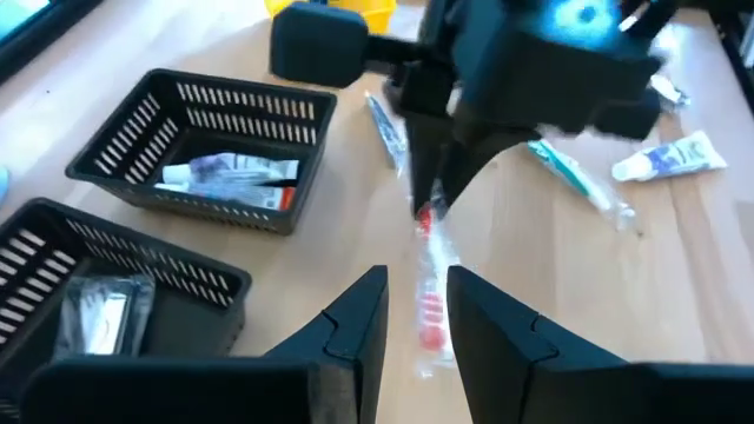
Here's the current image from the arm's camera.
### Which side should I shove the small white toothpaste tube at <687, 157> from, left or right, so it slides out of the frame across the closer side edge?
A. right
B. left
B

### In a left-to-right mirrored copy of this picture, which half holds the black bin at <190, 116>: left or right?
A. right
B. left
A

